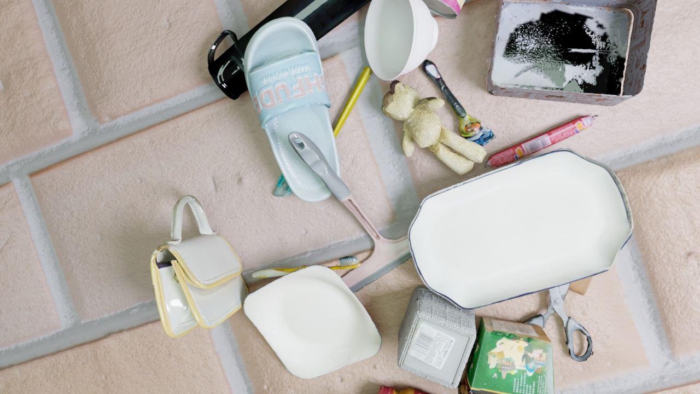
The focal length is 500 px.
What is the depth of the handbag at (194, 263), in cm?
68.1
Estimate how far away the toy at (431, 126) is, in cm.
66.7
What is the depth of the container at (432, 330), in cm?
65.4
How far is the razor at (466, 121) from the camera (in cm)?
67.9
